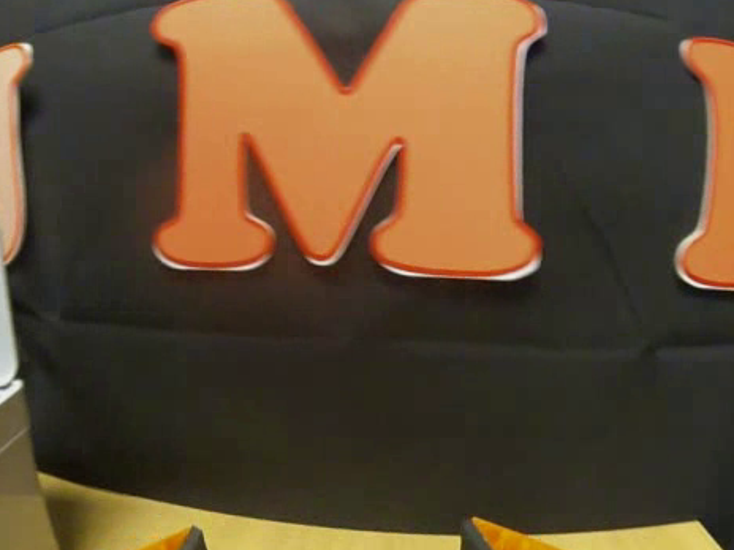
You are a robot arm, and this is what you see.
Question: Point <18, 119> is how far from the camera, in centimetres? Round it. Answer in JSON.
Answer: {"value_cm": 54}

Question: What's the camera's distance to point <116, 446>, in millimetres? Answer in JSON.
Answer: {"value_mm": 651}

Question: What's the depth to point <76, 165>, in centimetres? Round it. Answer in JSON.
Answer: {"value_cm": 57}

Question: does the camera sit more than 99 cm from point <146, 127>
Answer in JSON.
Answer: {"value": false}

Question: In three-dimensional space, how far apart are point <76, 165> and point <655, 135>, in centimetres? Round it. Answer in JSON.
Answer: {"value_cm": 75}

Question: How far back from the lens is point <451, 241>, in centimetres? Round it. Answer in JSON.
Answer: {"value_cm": 58}

